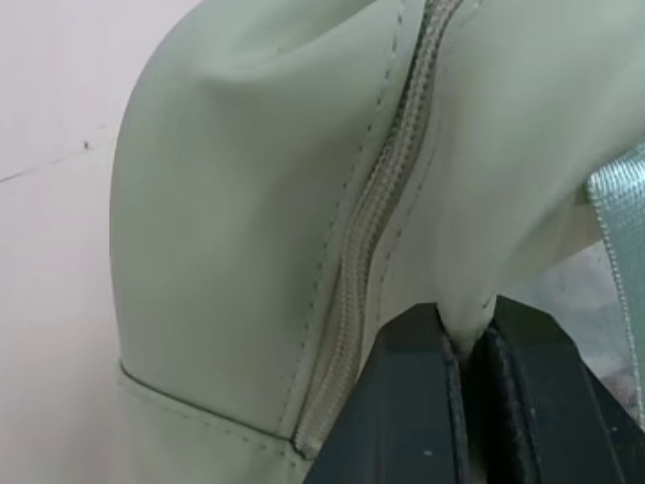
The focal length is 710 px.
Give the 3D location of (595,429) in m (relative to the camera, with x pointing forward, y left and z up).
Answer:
(0.065, -0.026, -0.018)

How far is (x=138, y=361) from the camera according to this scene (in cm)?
14.0

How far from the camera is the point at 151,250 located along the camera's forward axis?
132mm

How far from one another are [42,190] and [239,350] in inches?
7.41

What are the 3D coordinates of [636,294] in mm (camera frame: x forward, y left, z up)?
(100, -46, -8)

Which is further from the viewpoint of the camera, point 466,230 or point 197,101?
point 197,101

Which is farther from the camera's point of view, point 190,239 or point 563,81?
point 190,239

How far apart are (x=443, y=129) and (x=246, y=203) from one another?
3.7cm

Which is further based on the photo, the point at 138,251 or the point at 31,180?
the point at 31,180

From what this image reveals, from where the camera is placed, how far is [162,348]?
5.37 inches

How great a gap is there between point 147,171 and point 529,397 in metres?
0.082

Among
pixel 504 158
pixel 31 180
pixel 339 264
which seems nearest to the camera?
pixel 504 158

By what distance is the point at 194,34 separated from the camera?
12.4 cm

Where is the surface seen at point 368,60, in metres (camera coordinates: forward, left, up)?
(0.105, -0.007, 0.026)

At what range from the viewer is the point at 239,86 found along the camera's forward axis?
0.115 m

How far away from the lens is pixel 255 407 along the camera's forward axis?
13.1cm

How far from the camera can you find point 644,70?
0.306 feet

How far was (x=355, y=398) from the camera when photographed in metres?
0.073

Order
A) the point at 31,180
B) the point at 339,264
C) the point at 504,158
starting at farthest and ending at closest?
the point at 31,180 > the point at 339,264 > the point at 504,158

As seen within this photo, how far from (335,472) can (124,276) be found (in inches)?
3.21

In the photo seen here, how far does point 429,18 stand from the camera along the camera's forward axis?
104mm

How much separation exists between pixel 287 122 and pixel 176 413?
0.063 metres

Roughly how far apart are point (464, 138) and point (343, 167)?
23 millimetres
